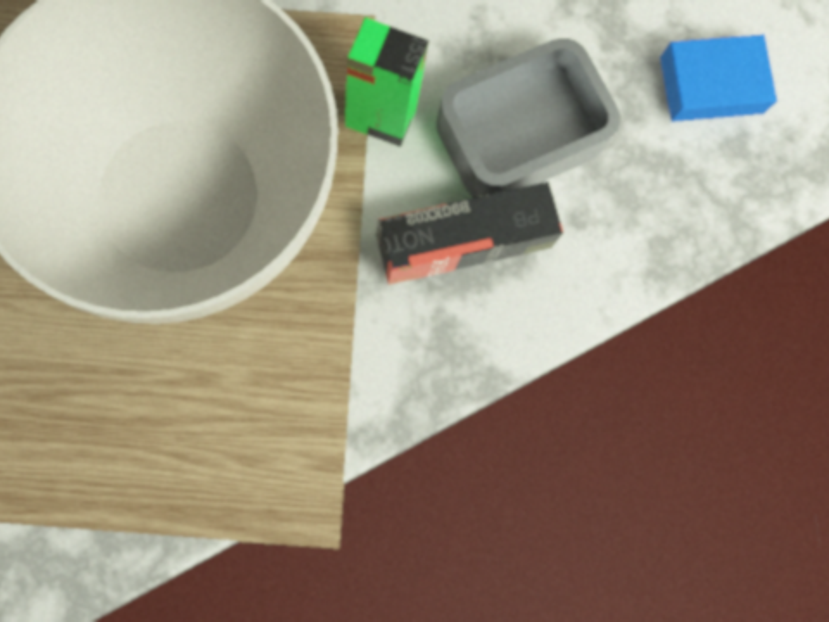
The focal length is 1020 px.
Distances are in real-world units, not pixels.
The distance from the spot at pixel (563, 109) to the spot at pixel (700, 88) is 6.9 cm.
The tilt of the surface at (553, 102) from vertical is 90 deg.
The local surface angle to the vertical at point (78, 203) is 42 deg.
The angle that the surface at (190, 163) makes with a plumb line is 90 deg.
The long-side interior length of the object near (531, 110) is 7.0 cm.
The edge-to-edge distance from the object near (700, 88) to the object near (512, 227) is 8.4 cm.
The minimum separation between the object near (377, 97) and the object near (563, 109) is 1.2 cm.
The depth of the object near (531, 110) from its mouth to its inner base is 2.3 cm.
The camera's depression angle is 77 deg.
